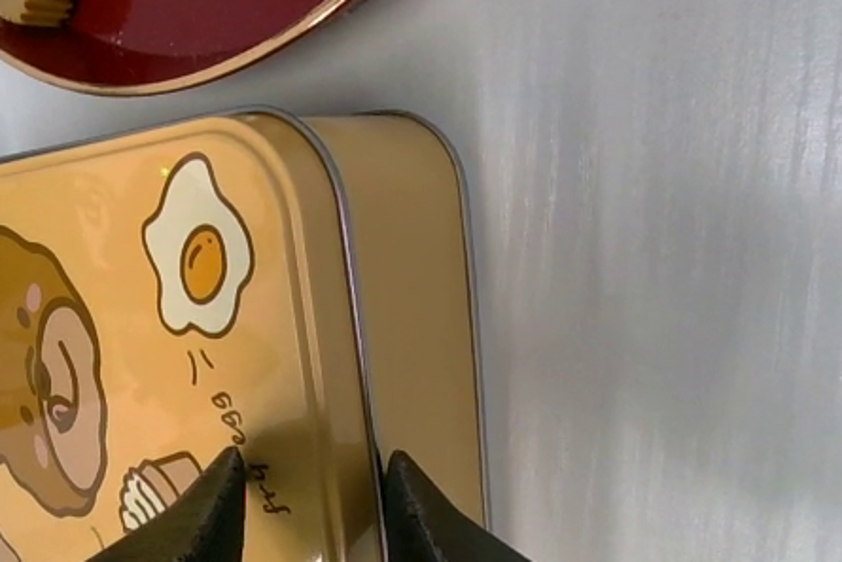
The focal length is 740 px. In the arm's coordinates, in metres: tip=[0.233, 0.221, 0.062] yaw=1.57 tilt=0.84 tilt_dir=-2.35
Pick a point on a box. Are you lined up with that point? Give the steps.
Box: at (135, 303)
Going straight down, the gripper lands at: (316, 472)
Error right in the picture ≈ -0.043 m
Error up in the picture ≈ 0.030 m
Picture right, in the arm's axes = (cos(yaw), sin(yaw)) = (cos(1.57), sin(1.57)) = (0.001, 1.000)
Picture up, in the arm's axes = (-sin(yaw), cos(yaw)) = (-1.000, 0.001)
Move = error right × picture right + error up × picture up = -0.043 × (0.001, 1.000) + 0.030 × (-1.000, 0.001) = (-0.030, -0.043) m
Target = tip + move = (0.233, 0.221) + (-0.030, -0.043) = (0.203, 0.178) m
Distance to move = √((-0.030)² + (-0.043)²) = 0.052 m
Lined up (within 0.02 m)? 0.052 ≥ 0.02, so no
